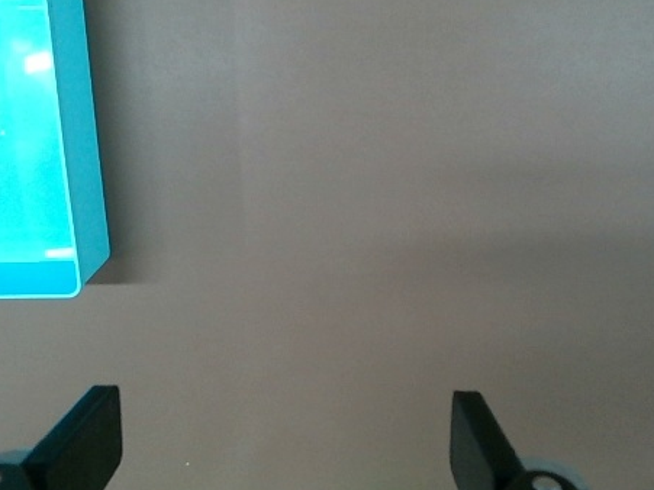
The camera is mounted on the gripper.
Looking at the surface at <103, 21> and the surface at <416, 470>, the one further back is the surface at <416, 470>.
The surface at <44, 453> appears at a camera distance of 11.9cm.
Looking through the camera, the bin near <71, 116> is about 54.8cm away.
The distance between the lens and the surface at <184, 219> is 64.2cm.
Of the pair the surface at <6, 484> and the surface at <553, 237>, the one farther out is the surface at <553, 237>.
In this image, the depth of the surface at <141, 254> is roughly 65.4cm.
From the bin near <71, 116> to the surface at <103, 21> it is 12.1cm.
